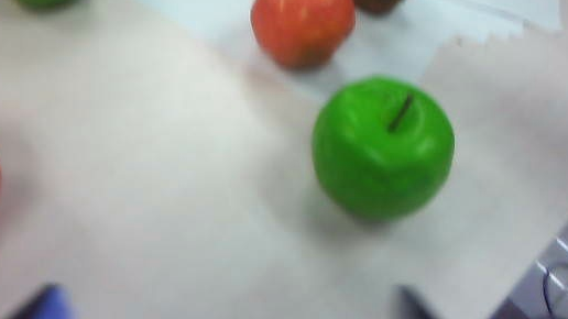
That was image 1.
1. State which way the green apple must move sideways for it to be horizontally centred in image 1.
Left.
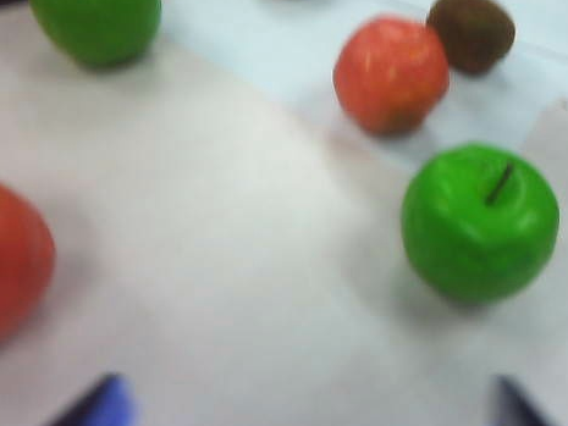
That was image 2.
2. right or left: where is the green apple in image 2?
Right.
